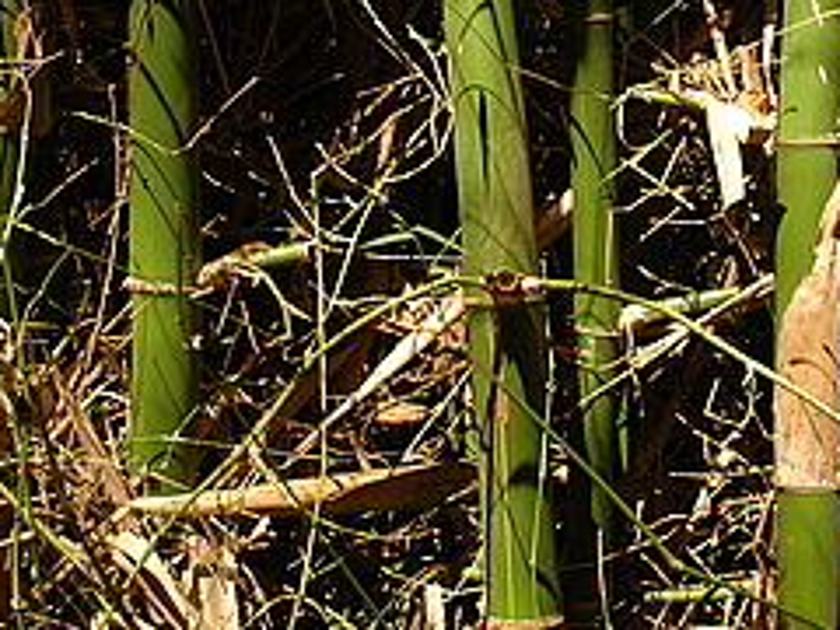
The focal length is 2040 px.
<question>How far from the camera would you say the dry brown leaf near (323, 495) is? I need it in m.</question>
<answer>About 1.9 m from the camera.</answer>
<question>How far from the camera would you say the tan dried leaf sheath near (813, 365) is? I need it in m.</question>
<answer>About 1.8 m from the camera.</answer>
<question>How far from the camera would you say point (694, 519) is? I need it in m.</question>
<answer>About 2.0 m from the camera.</answer>
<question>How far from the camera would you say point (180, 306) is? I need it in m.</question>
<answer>About 1.8 m from the camera.</answer>
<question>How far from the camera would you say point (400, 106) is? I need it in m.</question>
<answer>About 2.1 m from the camera.</answer>
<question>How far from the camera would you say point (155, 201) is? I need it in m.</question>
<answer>About 1.8 m from the camera.</answer>
